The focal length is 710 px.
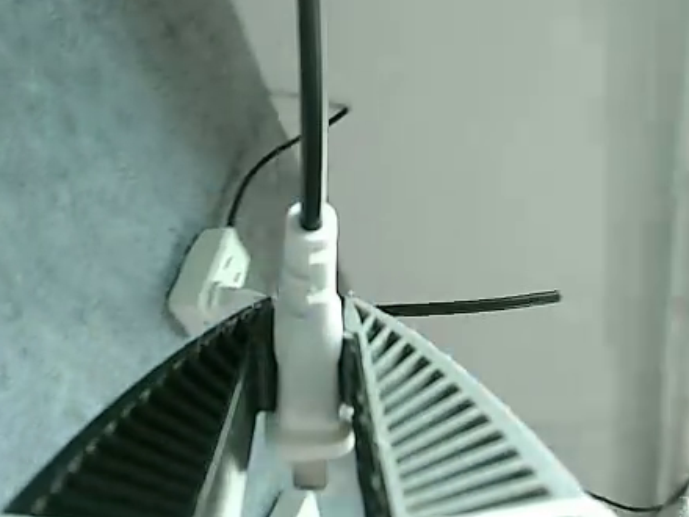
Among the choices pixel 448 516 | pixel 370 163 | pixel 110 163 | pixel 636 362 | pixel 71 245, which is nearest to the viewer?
pixel 448 516

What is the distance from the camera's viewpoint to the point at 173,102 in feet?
1.190

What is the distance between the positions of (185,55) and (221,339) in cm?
29.4

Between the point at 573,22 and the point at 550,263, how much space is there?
18.6 cm

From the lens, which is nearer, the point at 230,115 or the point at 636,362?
the point at 230,115

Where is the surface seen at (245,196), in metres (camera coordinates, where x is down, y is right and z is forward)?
(-0.038, -0.061, 0.432)

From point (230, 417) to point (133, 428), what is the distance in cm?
1.4

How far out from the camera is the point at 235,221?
16.50 inches

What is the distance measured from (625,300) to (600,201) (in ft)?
0.320

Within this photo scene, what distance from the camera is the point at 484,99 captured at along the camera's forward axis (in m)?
0.414

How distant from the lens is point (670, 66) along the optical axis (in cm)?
36.9

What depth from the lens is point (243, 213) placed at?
0.428 m

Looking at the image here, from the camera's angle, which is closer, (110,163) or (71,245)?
(71,245)

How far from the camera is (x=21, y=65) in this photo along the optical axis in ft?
0.860

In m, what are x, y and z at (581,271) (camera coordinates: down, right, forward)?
(0.009, 0.165, 0.498)

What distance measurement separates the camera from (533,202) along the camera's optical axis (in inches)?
18.23

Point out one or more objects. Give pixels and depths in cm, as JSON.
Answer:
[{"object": "white two-prong plug", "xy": [310, 262], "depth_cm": 11.5}]

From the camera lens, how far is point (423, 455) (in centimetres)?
9.2
